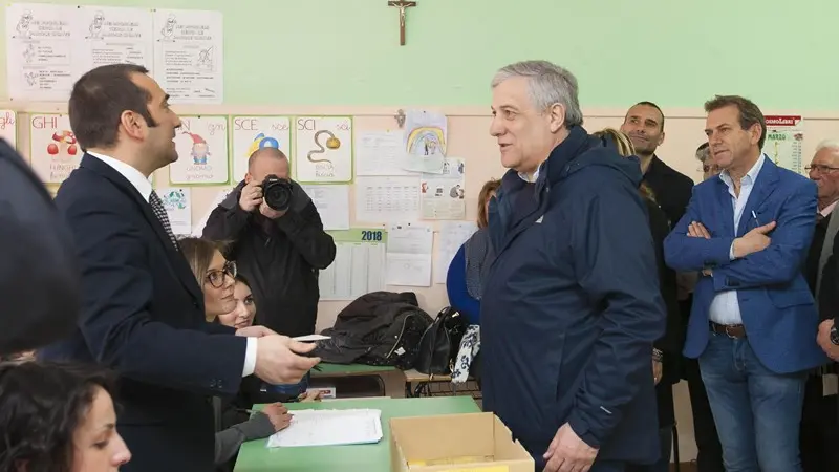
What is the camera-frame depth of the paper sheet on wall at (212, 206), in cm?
355.9
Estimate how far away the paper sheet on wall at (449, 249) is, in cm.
370.1
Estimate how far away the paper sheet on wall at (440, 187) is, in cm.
368.6
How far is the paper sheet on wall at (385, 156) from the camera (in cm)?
364.1
